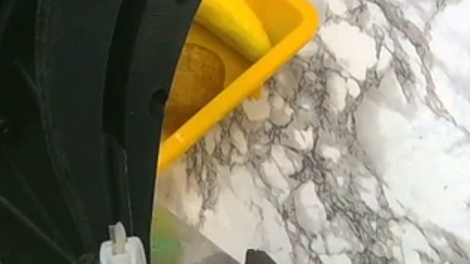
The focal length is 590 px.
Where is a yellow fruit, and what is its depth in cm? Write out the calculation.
Location: (226, 12)
Opposite edges: (221, 38), (249, 4)
Apparent size = √((249 - 221)² + (38 - 4)²) = 44 px
Physical size ≈ 3.1 cm
Depth = focal length · physical size / apparent size = 590 · 3.1 / 44 = 41.6 cm
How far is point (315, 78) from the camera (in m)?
0.478
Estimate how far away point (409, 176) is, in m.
0.452
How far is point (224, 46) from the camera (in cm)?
47.3
